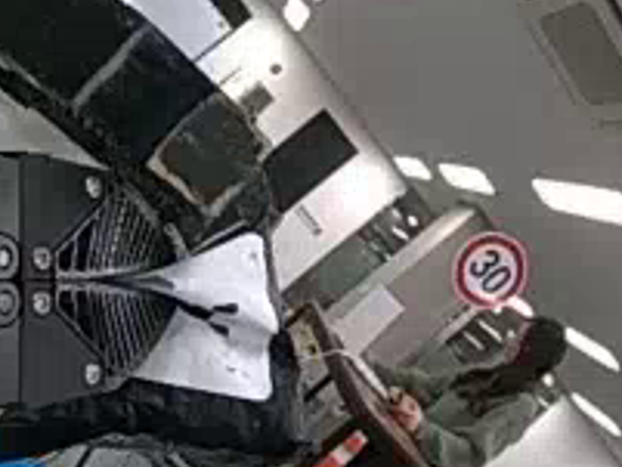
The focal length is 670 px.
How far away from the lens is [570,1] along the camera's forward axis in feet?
9.974

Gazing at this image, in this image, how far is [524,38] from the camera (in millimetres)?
3625

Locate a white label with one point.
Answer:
(221, 326)

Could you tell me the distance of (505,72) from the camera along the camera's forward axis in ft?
13.340

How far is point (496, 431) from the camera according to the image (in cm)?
222.2

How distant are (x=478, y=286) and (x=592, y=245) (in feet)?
3.878

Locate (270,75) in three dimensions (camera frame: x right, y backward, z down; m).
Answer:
(-0.402, -7.384, -1.676)

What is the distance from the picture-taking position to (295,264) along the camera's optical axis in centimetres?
720.5

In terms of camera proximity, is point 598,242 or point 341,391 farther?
point 598,242

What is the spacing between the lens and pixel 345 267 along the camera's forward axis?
7266mm

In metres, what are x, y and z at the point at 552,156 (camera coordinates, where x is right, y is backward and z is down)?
(1.574, -4.264, -0.504)

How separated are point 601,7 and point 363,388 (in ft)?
6.749

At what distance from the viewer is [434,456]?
2162 mm

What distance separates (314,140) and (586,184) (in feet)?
12.349

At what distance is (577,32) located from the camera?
314.5 centimetres

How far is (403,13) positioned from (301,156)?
108.33 inches
